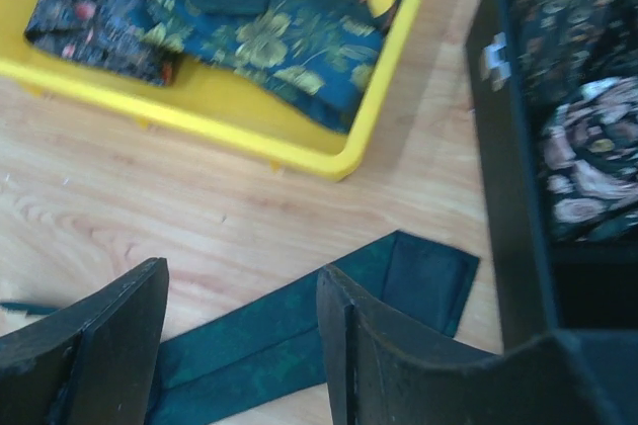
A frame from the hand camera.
Sorting the image centre and the black case at (614, 284) by x descending, which comes first, the centre or the object?
[a] the object [b] the centre
Answer:
[a] the object
On which side should I place a label so it stays clear of the cloth at (614, 148), left or right?
[a] right [b] left
Answer:
[b] left
